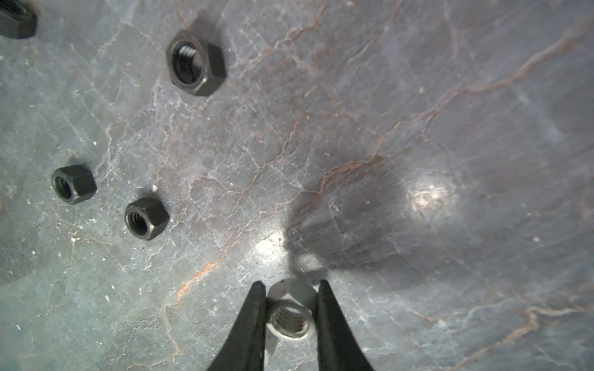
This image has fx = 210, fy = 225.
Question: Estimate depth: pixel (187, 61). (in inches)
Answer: Approximately 3.5 in.

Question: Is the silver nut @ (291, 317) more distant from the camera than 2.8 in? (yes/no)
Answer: Yes.

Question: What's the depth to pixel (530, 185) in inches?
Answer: Approximately 2.9 in.

